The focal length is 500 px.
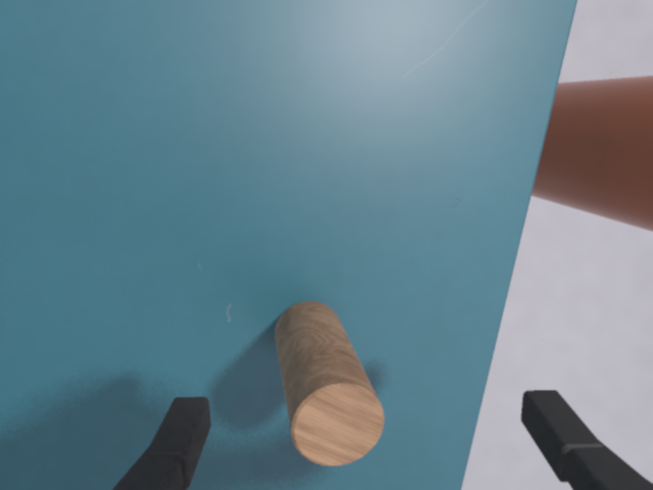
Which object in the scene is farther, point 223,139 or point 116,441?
point 116,441

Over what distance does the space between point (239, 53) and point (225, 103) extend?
1.8 centimetres

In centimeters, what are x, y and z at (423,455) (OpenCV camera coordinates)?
(4.5, 9.8, 23.3)

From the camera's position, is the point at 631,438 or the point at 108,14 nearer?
the point at 108,14

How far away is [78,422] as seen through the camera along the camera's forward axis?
7.84 inches

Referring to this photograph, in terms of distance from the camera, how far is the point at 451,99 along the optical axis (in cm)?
19.1

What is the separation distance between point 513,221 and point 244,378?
0.130 meters

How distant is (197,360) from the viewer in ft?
0.660

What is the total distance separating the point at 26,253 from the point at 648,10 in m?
1.222

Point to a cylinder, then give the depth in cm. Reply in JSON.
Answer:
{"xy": [325, 387], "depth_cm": 14.1}

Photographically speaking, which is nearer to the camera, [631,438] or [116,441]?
[116,441]

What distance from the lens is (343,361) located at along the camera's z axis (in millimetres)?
155

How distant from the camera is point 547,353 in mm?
1187

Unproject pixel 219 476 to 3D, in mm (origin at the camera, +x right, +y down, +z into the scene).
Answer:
(-46, 100, 217)

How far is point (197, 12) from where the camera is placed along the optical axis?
0.553ft

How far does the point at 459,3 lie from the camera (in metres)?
0.183

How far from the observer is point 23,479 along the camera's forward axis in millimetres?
201

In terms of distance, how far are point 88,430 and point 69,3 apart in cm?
15.8
